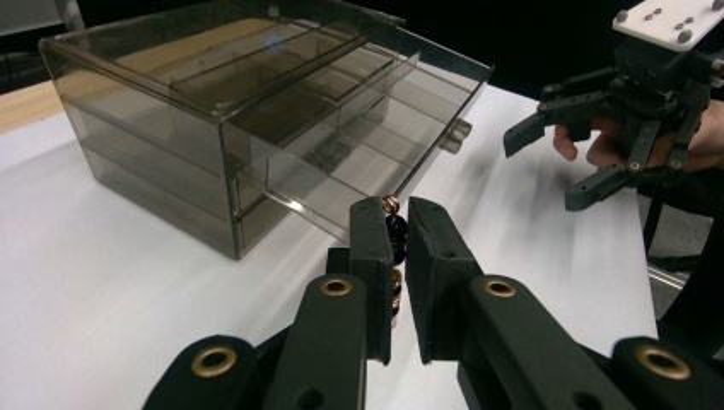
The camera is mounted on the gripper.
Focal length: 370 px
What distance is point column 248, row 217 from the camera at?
Point column 248, row 217 sits 23.2 cm from the camera.
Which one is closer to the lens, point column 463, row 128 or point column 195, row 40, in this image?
Depth-wise, of point column 463, row 128 and point column 195, row 40, the nearer is point column 463, row 128.
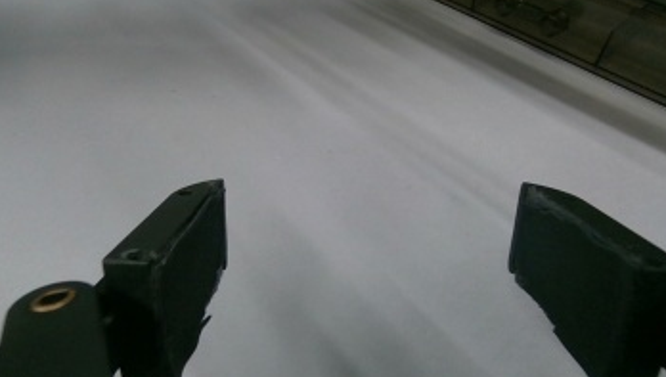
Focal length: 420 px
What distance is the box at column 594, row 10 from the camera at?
The box at column 594, row 10 sits 17.9 cm from the camera.
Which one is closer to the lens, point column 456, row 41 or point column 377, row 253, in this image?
Depth-wise, of point column 456, row 41 and point column 377, row 253, the nearer is point column 377, row 253.
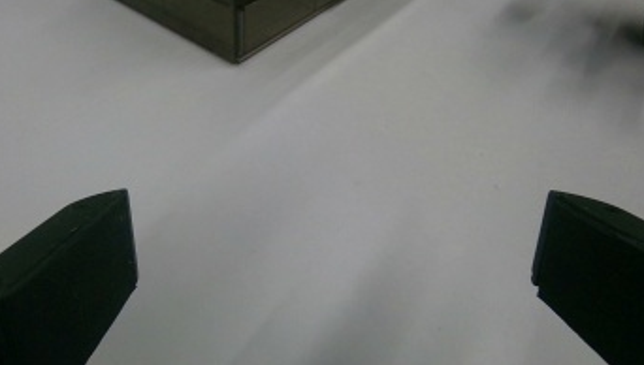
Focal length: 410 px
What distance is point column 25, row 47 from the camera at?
Point column 25, row 47 sits 21.9 cm from the camera.
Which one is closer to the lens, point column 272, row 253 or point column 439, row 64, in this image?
Depth-wise, of point column 272, row 253 and point column 439, row 64, the nearer is point column 272, row 253.
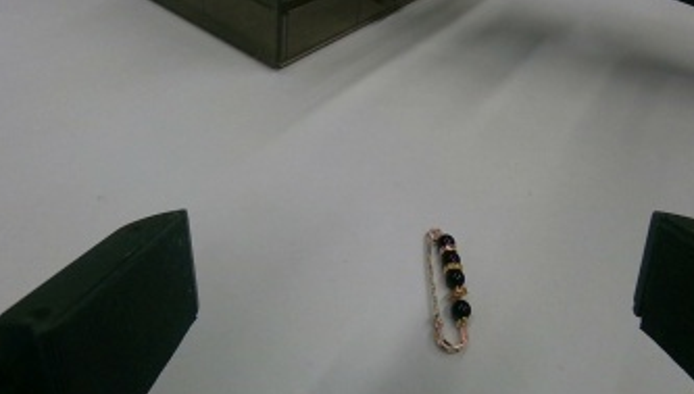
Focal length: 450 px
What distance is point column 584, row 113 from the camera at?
Point column 584, row 113 sits 28.5 cm from the camera.
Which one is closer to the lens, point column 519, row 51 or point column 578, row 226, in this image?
Depth-wise, of point column 519, row 51 and point column 578, row 226, the nearer is point column 578, row 226.
